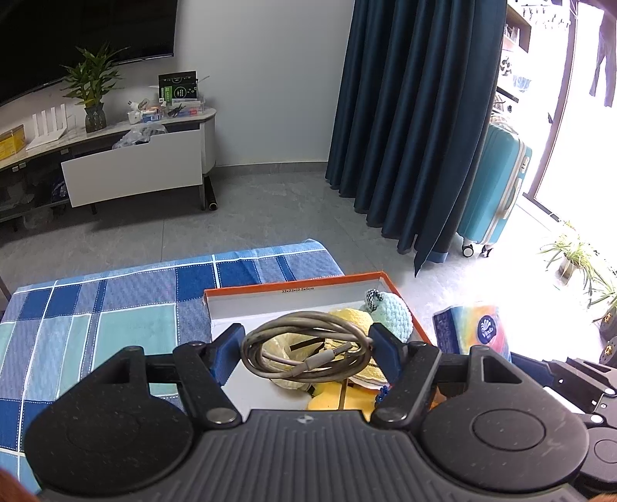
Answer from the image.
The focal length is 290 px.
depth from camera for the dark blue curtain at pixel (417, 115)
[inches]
36.3

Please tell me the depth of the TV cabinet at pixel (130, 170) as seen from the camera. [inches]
36.4

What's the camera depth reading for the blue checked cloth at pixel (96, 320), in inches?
12.0

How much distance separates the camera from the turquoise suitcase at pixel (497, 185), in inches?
39.3

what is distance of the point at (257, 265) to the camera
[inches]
17.0

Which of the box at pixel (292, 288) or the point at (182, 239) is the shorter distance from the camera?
box at pixel (292, 288)

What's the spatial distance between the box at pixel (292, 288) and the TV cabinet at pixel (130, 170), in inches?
38.2

